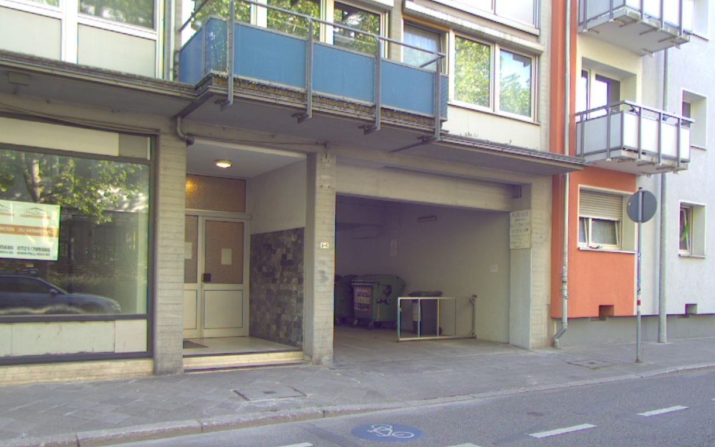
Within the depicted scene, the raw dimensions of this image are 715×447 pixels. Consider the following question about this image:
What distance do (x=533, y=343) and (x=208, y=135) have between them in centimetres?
795

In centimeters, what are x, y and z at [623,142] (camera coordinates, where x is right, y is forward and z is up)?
(533, 1229, 155)

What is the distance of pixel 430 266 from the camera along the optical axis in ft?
49.4

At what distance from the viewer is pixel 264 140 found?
906 centimetres

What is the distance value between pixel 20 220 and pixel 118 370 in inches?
89.9

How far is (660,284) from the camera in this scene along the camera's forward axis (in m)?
14.9

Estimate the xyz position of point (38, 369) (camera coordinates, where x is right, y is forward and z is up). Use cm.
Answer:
(-413, 705, -181)

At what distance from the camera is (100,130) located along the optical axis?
7714 mm

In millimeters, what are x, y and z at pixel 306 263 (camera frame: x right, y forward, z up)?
(-856, 9480, -640)

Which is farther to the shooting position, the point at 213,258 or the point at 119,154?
the point at 213,258

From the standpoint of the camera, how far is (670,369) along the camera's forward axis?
410 inches

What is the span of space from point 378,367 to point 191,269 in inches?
162

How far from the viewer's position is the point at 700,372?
1007 centimetres

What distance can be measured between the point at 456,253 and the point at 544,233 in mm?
2279

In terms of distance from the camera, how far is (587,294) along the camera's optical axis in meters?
13.2

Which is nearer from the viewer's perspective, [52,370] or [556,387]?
[52,370]

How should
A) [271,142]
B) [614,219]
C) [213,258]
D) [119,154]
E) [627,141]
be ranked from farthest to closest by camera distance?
[614,219] > [627,141] > [213,258] > [271,142] > [119,154]

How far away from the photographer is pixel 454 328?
46.6 ft

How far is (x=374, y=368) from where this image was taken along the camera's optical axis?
897 centimetres

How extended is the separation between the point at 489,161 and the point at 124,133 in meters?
6.83

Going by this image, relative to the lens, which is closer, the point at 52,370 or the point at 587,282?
the point at 52,370

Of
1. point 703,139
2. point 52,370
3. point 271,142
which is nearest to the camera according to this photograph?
point 52,370

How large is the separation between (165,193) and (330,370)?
3.46 m
